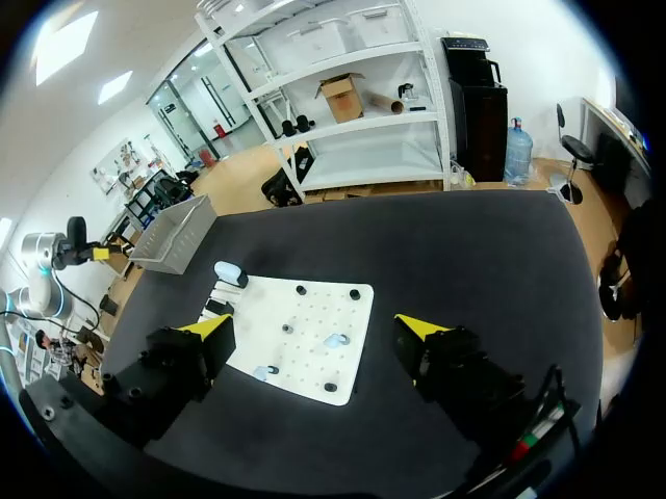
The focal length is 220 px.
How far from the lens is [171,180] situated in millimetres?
2265

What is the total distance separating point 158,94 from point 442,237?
5.196 m

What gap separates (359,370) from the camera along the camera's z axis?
0.720 feet

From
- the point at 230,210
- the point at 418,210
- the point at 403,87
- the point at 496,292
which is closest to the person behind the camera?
the point at 496,292

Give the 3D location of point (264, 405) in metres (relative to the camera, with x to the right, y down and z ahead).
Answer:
(-0.071, 0.211, 0.220)

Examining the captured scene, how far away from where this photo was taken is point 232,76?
1038 millimetres

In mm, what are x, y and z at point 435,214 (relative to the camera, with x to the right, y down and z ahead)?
(188, -45, 322)

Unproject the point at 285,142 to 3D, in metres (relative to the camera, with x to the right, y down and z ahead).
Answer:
(-0.237, -0.688, 1.402)

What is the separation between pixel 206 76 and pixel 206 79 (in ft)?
0.206

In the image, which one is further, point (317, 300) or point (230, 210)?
point (230, 210)

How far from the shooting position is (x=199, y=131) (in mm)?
3498

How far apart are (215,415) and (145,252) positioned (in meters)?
0.651

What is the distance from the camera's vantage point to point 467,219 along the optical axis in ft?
0.951

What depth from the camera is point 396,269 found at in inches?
11.38

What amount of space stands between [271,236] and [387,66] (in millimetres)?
1540

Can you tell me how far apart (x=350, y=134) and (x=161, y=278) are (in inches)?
68.75

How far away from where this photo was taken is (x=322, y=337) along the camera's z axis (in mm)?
260

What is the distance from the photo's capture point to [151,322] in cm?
40.6

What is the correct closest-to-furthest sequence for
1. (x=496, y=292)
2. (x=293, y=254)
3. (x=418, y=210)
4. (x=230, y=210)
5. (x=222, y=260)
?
1. (x=496, y=292)
2. (x=418, y=210)
3. (x=293, y=254)
4. (x=222, y=260)
5. (x=230, y=210)

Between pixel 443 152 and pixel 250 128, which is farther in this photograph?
pixel 250 128

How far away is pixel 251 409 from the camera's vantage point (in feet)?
0.723

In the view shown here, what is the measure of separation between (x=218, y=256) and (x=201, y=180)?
408.2cm

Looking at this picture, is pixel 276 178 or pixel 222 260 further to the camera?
pixel 276 178
